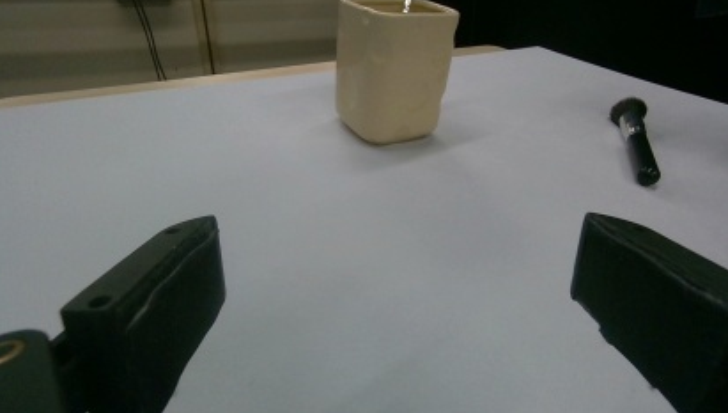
I need the actual distance from the spot at pixel (525, 22) to the spot at pixel (317, 112), not the on-screen one. [mm] Format: JSON Answer: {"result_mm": 1168}
I need the actual distance from the spot at pixel (199, 18) to the spot at pixel (316, 82), not the on-screen one. [mm] Format: JSON Answer: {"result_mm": 1121}
I need the actual distance from the spot at pixel (209, 149) to the spot at pixel (263, 156), not the on-screen one. [mm] Format: JSON Answer: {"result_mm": 45}
Could you estimate how far the spot at pixel (232, 59) is from the camera in mm? Format: JSON Answer: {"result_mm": 1471}
Going by depth from the camera, is the spot at pixel (525, 22) the nearer one relative to the spot at pixel (317, 112)? Format: JSON Answer: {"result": false}
